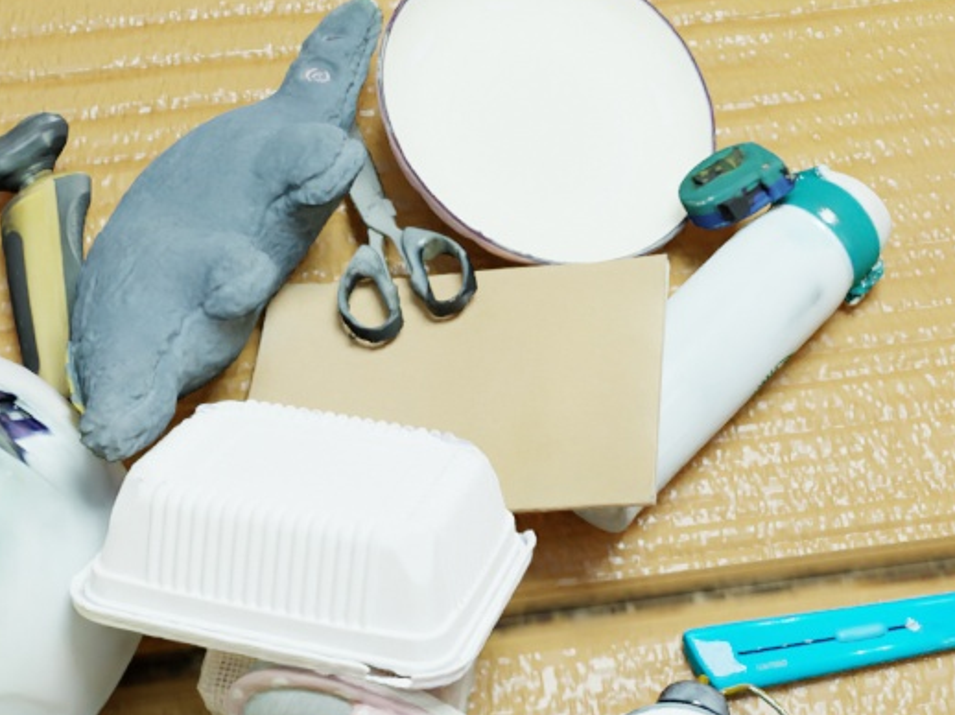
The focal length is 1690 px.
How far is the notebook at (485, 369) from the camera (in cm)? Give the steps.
Endpoints: (249, 398), (663, 366)
Actual span ≈ 20.2 cm
Span in the image = √((663 − 249)² + (398 − 366)²) = 415 px
Distance = focal length × actual span / span in the image = 1690 × 20.2 / 415 = 82.3 cm
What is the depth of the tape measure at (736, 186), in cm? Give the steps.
Endpoints: (685, 212), (782, 160)
Actual span ≈ 5.7 cm
Span in the image = √((782 − 685)² + (212 − 160)²) = 110 px
Distance = focal length × actual span / span in the image = 1690 × 5.7 / 110 = 87.6 cm
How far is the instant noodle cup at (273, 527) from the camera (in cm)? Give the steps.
Endpoints: (117, 497), (522, 576)
Actual span ≈ 17.4 cm
Span in the image = √((522 − 117)² + (576 − 497)²) = 413 px
Distance = focal length × actual span / span in the image = 1690 × 17.4 / 413 = 71.2 cm
